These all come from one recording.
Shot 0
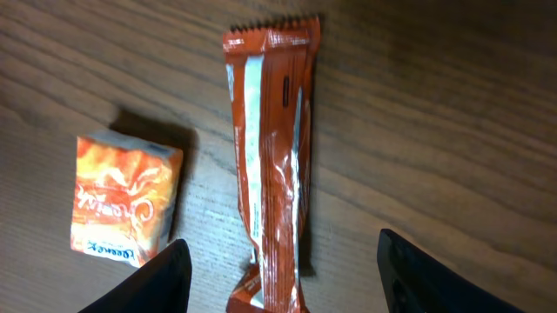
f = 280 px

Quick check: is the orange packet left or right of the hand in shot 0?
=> Left.
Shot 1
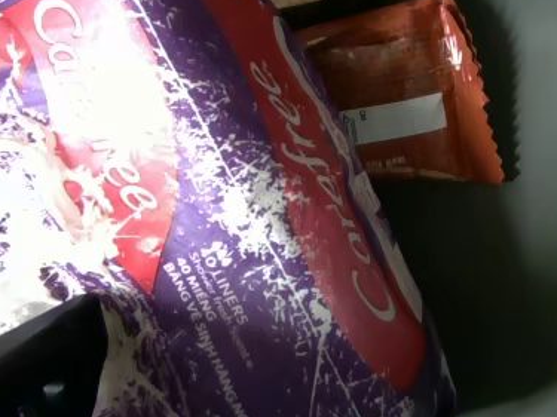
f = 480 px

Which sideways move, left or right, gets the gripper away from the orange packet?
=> Left.
